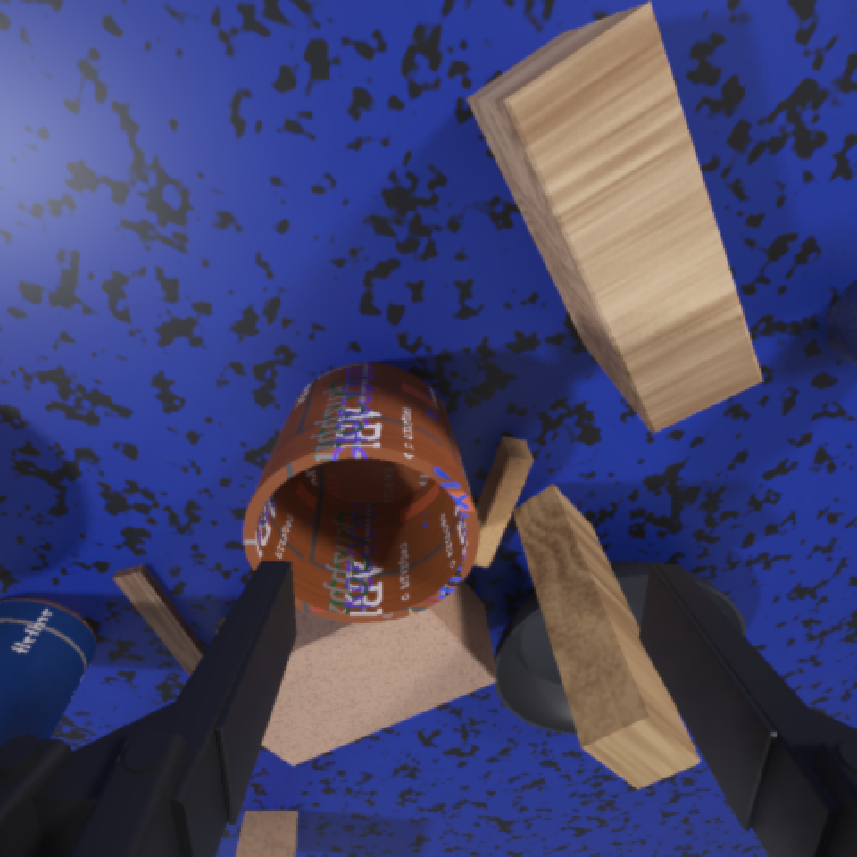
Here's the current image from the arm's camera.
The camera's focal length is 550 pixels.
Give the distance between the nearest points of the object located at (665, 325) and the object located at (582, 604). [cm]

6

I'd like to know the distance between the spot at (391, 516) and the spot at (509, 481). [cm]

5

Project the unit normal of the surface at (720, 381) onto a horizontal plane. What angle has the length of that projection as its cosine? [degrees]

90

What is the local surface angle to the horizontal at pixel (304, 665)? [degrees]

0

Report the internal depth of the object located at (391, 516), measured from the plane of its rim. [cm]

5

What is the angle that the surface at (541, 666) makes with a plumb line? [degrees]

89

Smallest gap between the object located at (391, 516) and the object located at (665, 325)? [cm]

5

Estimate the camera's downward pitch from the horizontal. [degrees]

59

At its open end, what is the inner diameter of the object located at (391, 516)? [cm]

6

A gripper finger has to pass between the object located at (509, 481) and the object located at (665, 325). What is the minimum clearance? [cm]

4

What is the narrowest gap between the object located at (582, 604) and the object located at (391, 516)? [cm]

4

